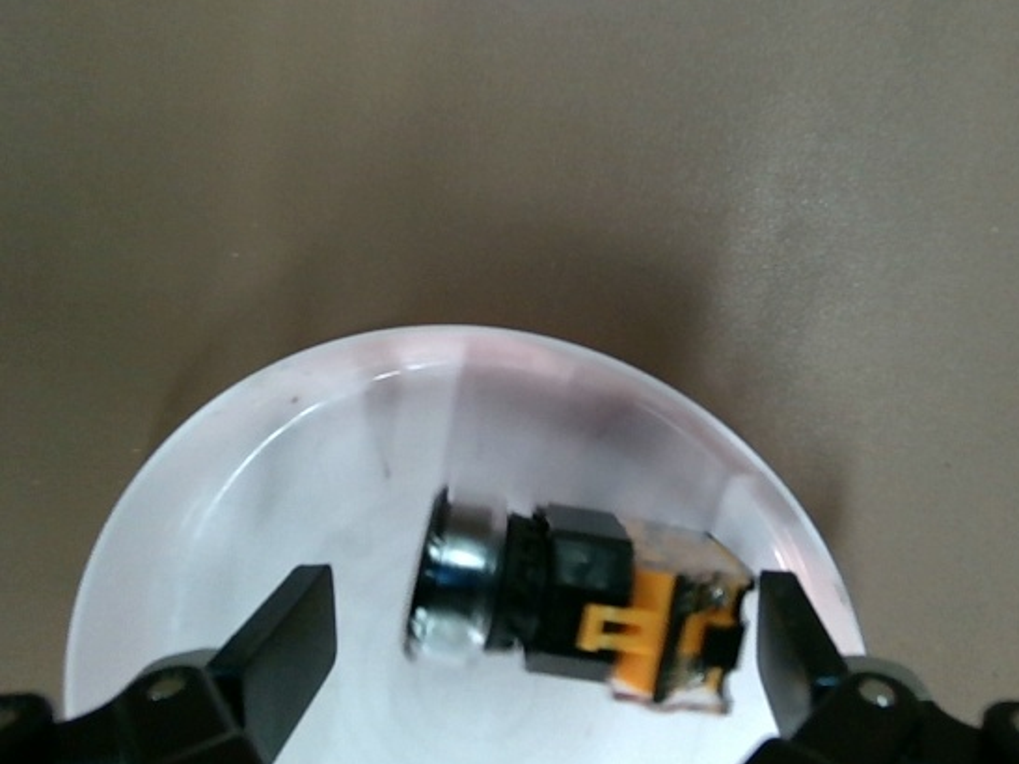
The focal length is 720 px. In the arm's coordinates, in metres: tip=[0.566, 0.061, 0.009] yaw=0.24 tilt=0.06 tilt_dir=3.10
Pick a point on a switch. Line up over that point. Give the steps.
Switch: at (587, 604)
Going straight down, the gripper lands at: (553, 587)
Offset right in the picture ≈ 0.009 m
Offset up in the picture ≈ 0.007 m (as if seen from straight overhead; perspective puts the point's pixel below the landing spot)
Picture right, in the arm's axes = (cos(yaw), sin(yaw)) = (cos(0.24), sin(0.24)) = (0.971, 0.238)
Picture up, in the arm's axes = (-sin(yaw), cos(yaw)) = (-0.238, 0.971)
Move = offset right × picture right + offset up × picture up = 0.009 × (0.971, 0.238) + 0.007 × (-0.238, 0.971) = (0.007, 0.009) m
Target = tip + move = (0.566, 0.061) + (0.007, 0.009) = (0.573, 0.070) m
Distance to move = √(0.007² + 0.009²) = 0.011 m
Lined up to begin with (within 0.02 m)? 0.011 < 0.02, so yes
